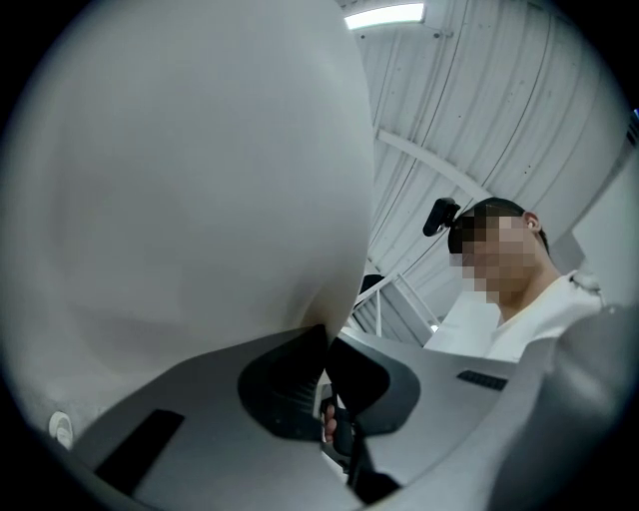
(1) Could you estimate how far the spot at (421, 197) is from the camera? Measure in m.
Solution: Maybe 1.40 m.
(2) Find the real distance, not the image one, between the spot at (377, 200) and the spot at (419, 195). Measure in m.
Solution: Looks like 0.59 m.
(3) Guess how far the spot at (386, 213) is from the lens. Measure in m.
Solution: It's about 1.88 m away.
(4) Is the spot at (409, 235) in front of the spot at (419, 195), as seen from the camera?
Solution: nope
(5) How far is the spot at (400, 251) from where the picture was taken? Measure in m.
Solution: Around 1.90 m.
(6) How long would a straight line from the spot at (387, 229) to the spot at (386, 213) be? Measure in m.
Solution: Close to 0.22 m.
